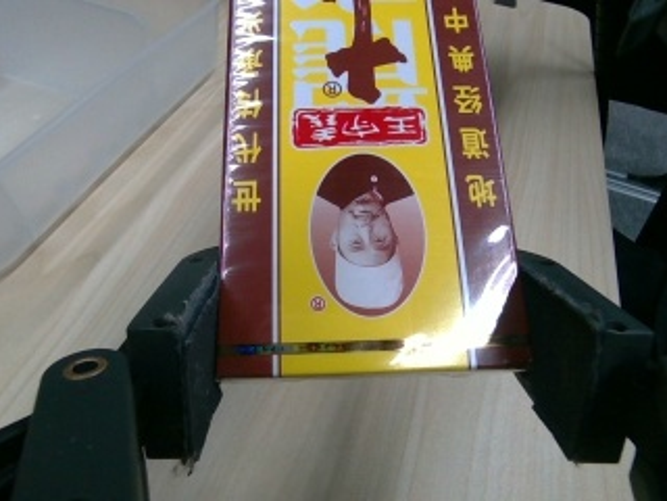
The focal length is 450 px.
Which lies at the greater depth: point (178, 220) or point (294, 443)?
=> point (178, 220)
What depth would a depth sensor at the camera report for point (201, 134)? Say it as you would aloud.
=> twenty-six centimetres
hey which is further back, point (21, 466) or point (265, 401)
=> point (265, 401)
